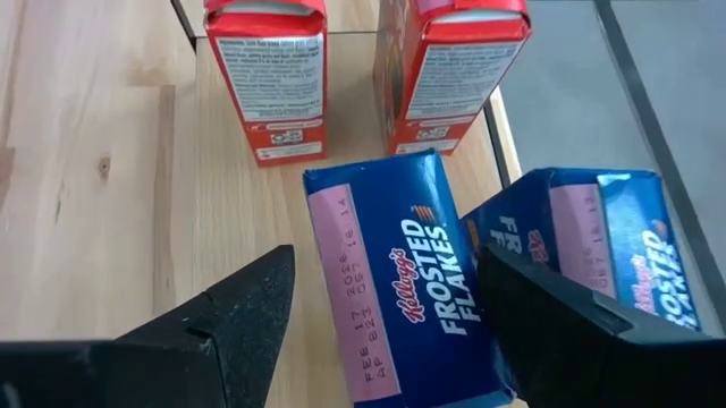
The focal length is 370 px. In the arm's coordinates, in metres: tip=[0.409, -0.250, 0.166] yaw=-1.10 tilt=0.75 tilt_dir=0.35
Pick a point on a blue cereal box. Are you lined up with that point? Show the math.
Blue cereal box: at (403, 300)
Where the gripper would land if lowered vertically: (397, 264)
Gap right in the image ≈ -0.001 m
Gap up in the image ≈ -0.012 m
Image right, in the arm's axes = (cos(yaw), sin(yaw)) = (cos(-1.10), sin(-1.10)) = (0.454, -0.891)
Image up, in the arm's axes = (-sin(yaw), cos(yaw)) = (0.891, 0.454)
Move = gap right × image right + gap up × image up = -0.001 × (0.454, -0.891) + (-0.012) × (0.891, 0.454) = (-0.011, -0.005) m
Target = tip + move = (0.409, -0.250) + (-0.011, -0.005) = (0.398, -0.255) m
Length of the move = √((-0.011)² + (-0.005)²) = 0.012 m
Lined up (within 0.02 m)? 0.012 < 0.02, so yes
